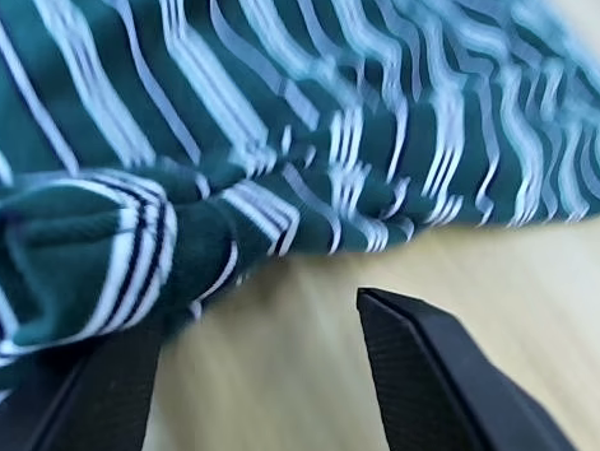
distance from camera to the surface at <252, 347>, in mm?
around 114 millimetres
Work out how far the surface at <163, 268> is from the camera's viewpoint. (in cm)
around 6.9 centimetres
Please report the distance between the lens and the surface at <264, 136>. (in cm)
around 13.1 centimetres
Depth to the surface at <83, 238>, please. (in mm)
around 63 millimetres
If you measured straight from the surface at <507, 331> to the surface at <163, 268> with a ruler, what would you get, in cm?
around 12.6 centimetres
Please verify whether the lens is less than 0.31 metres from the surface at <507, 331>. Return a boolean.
true
